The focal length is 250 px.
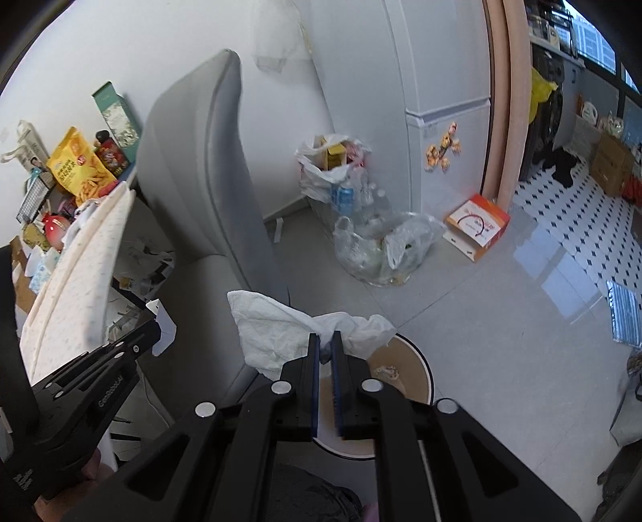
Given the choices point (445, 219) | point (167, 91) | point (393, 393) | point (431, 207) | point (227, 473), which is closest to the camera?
point (227, 473)

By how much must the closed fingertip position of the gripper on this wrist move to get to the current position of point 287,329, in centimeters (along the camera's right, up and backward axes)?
(-2.1, 0.5, -1.1)

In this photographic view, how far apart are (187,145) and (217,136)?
9.78 inches

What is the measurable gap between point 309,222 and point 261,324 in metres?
1.143

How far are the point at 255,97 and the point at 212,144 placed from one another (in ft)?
2.637

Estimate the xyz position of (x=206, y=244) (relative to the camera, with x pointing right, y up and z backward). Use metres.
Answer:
(-0.312, 0.085, -0.618)

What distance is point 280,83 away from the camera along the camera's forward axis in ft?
2.543

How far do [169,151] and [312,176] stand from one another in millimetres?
537

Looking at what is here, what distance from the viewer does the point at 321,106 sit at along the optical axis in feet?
2.995

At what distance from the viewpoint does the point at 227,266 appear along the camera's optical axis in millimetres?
605

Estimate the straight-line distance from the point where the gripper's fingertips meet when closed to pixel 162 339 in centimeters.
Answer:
14.8

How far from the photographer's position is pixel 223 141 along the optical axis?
24.4 cm

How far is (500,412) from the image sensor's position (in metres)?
0.563

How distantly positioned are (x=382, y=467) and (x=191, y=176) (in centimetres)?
57.0

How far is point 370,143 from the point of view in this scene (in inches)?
32.72

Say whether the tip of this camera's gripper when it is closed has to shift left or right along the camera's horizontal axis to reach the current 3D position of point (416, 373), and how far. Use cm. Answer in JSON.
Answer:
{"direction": "right", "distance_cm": 18.2}

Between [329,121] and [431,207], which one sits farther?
[329,121]

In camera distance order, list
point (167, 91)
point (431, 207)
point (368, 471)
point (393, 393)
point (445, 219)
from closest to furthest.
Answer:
point (393, 393) < point (167, 91) < point (368, 471) < point (431, 207) < point (445, 219)

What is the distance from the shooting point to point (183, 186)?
48.8 cm

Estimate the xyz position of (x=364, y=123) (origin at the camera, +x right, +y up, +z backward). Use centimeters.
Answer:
(16.1, 55.6, -77.2)

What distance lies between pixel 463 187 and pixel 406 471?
1.070 metres

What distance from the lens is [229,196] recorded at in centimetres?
27.7

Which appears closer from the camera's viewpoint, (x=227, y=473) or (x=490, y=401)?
(x=227, y=473)

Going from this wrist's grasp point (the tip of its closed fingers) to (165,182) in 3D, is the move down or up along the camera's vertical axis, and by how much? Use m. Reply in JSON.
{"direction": "up", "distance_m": 0.268}

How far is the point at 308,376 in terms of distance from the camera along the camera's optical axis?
88 mm

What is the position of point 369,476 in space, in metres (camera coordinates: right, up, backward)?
(0.154, -0.639, -0.581)

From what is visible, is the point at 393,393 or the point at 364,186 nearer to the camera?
the point at 393,393
